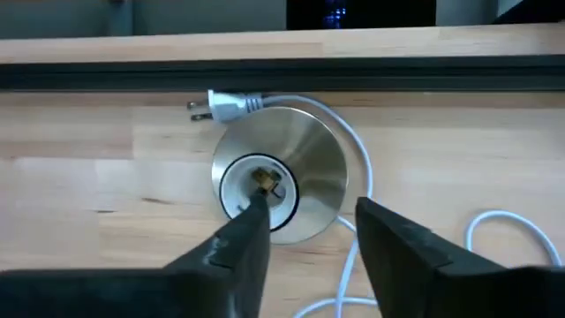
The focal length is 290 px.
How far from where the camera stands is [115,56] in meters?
0.226

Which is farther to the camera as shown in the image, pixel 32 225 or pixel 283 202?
pixel 32 225

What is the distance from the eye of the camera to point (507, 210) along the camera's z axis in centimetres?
20.3

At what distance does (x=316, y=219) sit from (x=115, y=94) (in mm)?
193

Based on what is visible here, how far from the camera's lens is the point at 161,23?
0.757 ft

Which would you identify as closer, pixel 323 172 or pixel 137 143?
pixel 323 172

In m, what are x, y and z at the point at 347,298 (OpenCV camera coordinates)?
(0.047, 0.106, 0.221)

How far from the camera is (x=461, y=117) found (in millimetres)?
203

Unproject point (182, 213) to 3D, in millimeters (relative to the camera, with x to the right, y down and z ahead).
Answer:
(-85, 43, 234)

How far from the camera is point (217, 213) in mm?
230

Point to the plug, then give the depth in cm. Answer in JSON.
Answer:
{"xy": [222, 106], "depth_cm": 20.4}

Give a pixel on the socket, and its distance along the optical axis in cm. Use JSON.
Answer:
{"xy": [281, 185], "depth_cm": 21.1}

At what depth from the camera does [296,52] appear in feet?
0.685

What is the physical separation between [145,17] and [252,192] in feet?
0.552

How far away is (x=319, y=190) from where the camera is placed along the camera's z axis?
21.4cm

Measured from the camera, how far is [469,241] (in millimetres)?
206

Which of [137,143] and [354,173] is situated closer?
[354,173]

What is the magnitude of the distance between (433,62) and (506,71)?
0.046 m

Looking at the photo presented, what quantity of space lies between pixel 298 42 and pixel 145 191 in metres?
0.170
